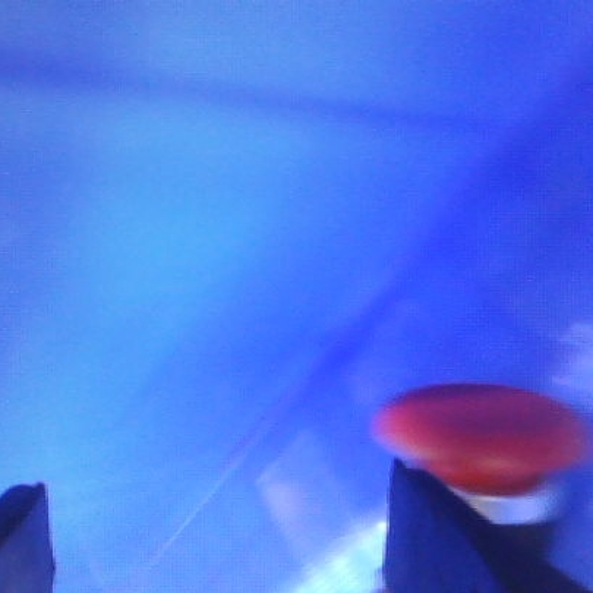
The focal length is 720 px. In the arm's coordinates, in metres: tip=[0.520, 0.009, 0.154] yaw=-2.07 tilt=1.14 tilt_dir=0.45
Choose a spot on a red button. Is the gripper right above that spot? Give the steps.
Red button: pixel (492, 439)
Going straight down, the gripper lands at: (543, 514)
Offset right in the picture ~ 0.010 m (measured in the arm's xy plane; from this camera angle, the point appears left of the landing spot)
Offset up in the picture ~ 0.015 m
Picture right, in the arm's axes = (cos(yaw), sin(yaw)) = (cos(-2.07), sin(-2.07)) = (-0.479, -0.878)
Picture up, in the arm's axes = (-sin(yaw), cos(yaw)) = (0.878, -0.479)
Move = offset right * picture right + offset up * picture up = 0.010 * (-0.479, -0.878) + 0.015 * (0.878, -0.479) = (0.008, -0.016) m
New position = tip + move = (0.520, 0.009) + (0.008, -0.016) = (0.528, -0.007) m
Length of the move = sqrt(0.008**2 + (-0.016)**2) = 0.018 m
Lined up (within 0.02 m)? 0.018 < 0.02, so yes
